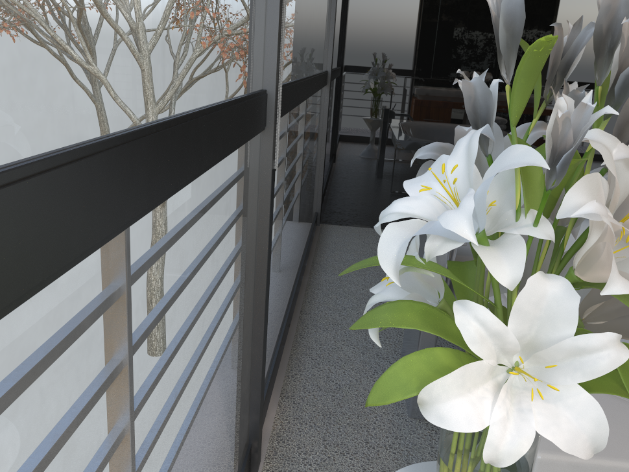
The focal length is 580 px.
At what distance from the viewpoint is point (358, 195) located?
13.5 ft

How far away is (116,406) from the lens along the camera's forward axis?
9.77 feet

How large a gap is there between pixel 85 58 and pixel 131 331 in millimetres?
10966

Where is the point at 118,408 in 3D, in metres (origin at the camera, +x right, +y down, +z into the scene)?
(-1.01, 0.89, 2.97)

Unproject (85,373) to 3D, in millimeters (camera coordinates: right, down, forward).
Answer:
(-688, 412, 1729)

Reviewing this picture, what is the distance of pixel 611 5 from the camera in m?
0.61

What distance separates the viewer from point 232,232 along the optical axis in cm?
137

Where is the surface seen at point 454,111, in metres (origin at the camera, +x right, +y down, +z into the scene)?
(0.95, -0.85, 3.90)

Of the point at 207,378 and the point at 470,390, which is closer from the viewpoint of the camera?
the point at 470,390

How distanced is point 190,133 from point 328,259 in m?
2.75

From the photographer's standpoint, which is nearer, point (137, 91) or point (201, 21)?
point (137, 91)

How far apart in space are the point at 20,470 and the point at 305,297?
195 cm

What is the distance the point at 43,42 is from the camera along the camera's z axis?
1195 centimetres

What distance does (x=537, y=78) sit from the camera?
2.10ft

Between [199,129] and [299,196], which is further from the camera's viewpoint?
[299,196]

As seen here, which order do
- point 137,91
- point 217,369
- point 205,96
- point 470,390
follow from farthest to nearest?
point 217,369 → point 137,91 → point 205,96 → point 470,390

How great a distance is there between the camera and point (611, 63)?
2.16ft

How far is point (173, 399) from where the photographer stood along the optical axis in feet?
8.40

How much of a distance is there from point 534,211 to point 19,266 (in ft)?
1.79

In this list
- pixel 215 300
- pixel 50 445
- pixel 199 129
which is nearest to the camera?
pixel 199 129

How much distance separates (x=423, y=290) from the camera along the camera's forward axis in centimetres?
81

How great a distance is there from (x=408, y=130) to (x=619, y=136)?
329cm

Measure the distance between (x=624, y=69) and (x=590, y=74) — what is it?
141 inches
